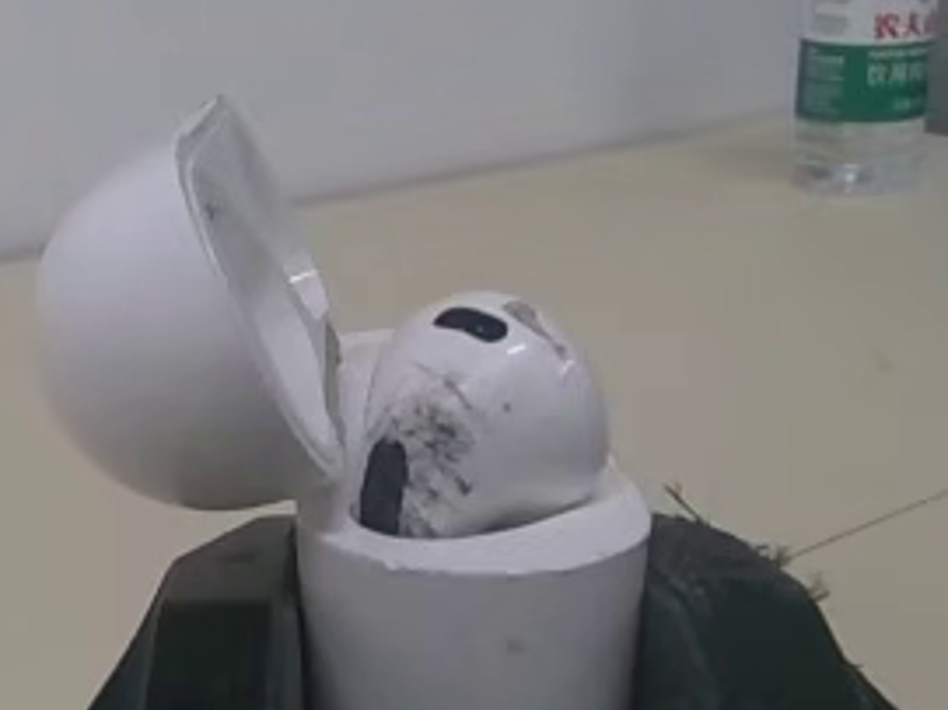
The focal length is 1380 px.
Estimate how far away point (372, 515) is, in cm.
7.7
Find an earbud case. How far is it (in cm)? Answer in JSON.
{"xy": [467, 655], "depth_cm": 7.5}
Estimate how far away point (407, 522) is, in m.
0.076
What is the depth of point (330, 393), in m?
0.078
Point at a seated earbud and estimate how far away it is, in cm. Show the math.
Location: (484, 424)
Opposite edges: (365, 416), (606, 416)
Size in pixels = 606 − 365 = 241 px
True size ≈ 1.4 cm
Distance = focal length × true size ÷ size in pixels = 1380 × 1.4 ÷ 241 = 8.0 cm
